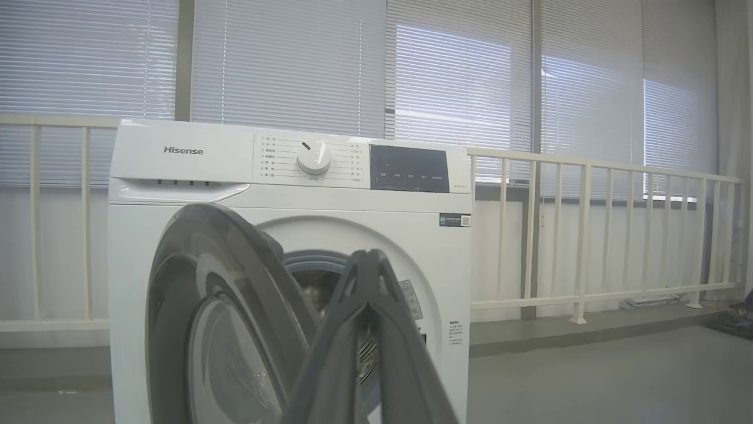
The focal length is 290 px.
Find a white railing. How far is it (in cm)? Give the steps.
Pixel: (691, 286)
Edge pixels: (595, 301), (608, 162)
Span in the image = √((608 − 595)² + (301 − 162)²) = 140 px
Real span ≈ 69.6 cm
Depth = focal length × real span ÷ span in the image = 290 × 69.6 ÷ 140 = 144.2 cm
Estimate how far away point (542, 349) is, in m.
1.392
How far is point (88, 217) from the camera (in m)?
1.019
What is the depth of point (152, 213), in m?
0.416
